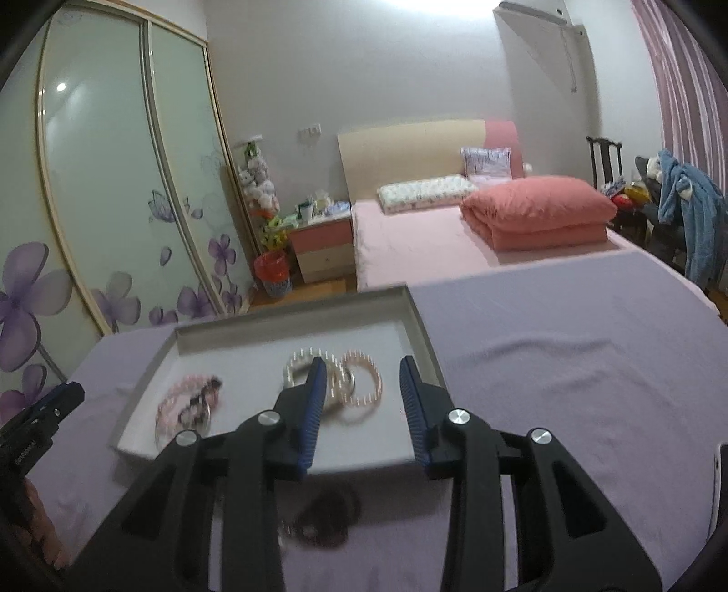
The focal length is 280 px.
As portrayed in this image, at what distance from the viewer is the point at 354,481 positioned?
15.1 centimetres

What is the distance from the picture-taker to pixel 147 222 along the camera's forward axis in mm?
1010

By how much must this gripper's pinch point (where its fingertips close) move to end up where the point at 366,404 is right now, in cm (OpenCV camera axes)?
(0.1, 5.2, 9.1)

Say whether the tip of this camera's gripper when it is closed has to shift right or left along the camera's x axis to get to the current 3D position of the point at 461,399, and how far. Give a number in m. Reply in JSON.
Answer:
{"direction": "right", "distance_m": 0.078}

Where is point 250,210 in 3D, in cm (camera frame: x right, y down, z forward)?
(-85.9, -65.8, 193.9)

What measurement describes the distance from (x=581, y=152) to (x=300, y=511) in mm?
3131

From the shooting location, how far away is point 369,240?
1.39 metres

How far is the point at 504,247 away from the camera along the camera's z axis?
1041 mm

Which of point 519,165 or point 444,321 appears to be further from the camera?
point 519,165

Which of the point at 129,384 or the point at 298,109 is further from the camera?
the point at 298,109

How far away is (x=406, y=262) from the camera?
1.11 metres

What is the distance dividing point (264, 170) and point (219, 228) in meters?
0.54

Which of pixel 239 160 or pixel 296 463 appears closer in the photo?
pixel 296 463

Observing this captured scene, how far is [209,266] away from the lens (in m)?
1.52

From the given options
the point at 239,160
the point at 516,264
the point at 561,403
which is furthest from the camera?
the point at 239,160

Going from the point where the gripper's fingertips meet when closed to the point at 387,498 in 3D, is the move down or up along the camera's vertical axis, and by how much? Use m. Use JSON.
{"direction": "down", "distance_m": 0.094}

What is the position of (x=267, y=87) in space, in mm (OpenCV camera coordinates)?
(-731, -1613, 1610)

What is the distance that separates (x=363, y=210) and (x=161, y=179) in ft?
4.28

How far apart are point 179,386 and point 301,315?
171 millimetres

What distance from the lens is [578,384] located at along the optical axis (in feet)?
0.59

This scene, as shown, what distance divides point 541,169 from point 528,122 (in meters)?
0.44

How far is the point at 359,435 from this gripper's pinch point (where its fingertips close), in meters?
0.10

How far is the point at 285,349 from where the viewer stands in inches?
11.87

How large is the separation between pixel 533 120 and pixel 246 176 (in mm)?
2415

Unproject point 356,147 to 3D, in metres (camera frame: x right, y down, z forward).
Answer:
(-0.051, -1.097, 1.851)

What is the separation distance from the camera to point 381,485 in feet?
0.51

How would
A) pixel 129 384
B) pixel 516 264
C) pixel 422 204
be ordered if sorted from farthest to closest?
pixel 422 204
pixel 516 264
pixel 129 384
